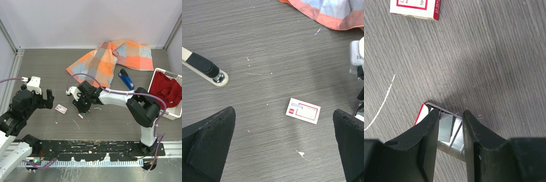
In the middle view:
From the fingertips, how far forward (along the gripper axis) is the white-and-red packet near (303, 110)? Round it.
11 cm
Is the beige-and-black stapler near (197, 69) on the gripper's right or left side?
Left
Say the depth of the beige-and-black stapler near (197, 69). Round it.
31 cm
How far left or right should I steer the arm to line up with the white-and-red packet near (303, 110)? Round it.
Right: 4 cm
